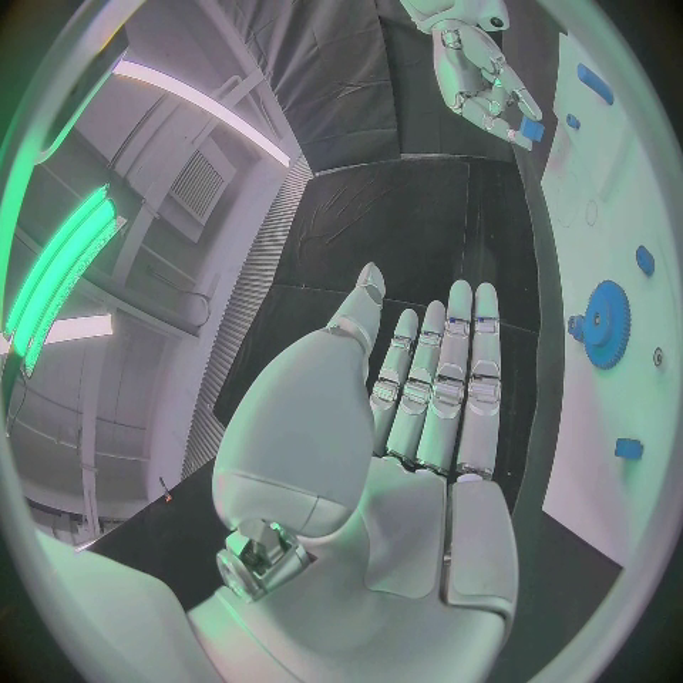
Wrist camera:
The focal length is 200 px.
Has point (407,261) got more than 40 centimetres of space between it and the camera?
yep
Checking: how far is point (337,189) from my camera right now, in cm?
Looks like 111 centimetres.
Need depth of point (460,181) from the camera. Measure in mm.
751 millimetres or so.
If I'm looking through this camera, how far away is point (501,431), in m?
0.47 metres or so.
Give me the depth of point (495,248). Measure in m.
0.60 metres from the camera.
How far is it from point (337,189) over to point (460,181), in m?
About 0.74 metres, straight-line.
